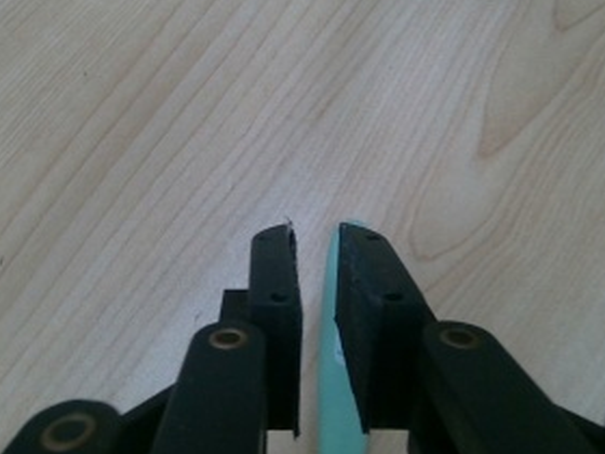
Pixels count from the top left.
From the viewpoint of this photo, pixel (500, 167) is 166 mm away.
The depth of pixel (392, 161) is 169 mm.
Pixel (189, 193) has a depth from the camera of 170 mm.
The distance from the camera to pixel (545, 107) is 170 mm.
